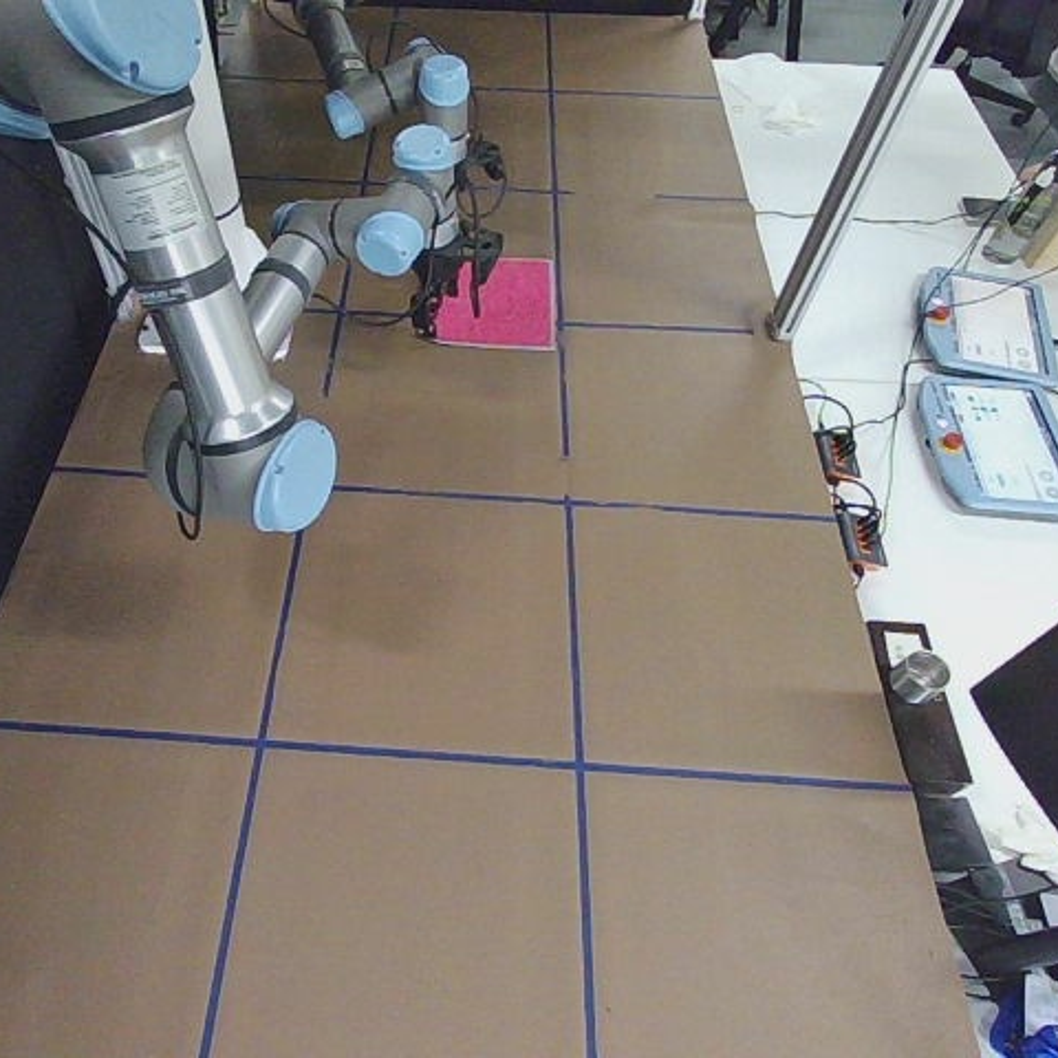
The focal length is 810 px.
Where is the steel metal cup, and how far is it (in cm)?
(920, 675), 109.3 cm
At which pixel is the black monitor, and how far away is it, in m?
(1054, 706), 0.885 m
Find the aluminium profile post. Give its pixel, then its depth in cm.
(895, 100), 107.9 cm
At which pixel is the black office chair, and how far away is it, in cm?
(1017, 38), 297.8 cm
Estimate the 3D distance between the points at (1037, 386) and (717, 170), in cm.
75.1
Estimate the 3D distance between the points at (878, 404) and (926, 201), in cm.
70.7
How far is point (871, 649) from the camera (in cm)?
110.9
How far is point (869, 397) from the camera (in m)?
1.510
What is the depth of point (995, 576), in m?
1.283
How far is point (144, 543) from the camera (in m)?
1.194
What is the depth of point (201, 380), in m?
0.754
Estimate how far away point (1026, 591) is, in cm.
126.9
